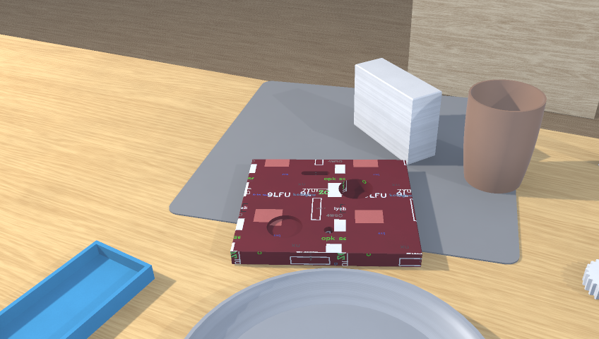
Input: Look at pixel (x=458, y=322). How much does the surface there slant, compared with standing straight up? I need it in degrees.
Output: 44°
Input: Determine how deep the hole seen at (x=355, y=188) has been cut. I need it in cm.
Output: 1.0 cm
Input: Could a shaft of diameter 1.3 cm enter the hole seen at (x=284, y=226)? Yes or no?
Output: yes
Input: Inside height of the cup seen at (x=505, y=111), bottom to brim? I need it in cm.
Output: 6.9 cm
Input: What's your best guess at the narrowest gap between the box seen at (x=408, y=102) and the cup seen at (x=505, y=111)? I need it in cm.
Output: 2.5 cm
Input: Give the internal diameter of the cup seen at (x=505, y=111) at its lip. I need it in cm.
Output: 5.2 cm
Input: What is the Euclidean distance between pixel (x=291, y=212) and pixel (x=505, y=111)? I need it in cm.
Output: 16.7 cm
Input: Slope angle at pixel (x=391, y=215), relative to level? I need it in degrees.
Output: 0°
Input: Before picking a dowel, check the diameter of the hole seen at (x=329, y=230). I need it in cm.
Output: 0.7 cm
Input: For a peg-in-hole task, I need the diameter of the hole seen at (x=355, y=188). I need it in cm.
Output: 2.7 cm
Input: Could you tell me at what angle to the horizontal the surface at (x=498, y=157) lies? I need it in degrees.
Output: 86°
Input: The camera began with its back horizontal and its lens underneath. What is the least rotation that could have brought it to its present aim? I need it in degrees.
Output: 57°
